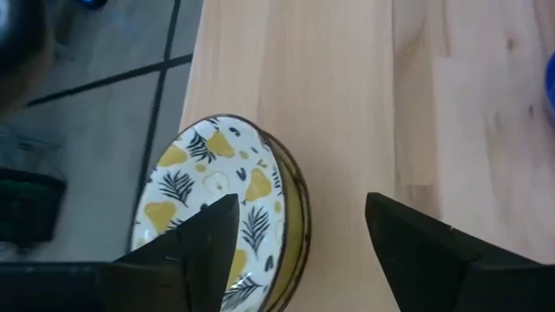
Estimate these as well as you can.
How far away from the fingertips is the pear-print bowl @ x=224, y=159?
91 mm
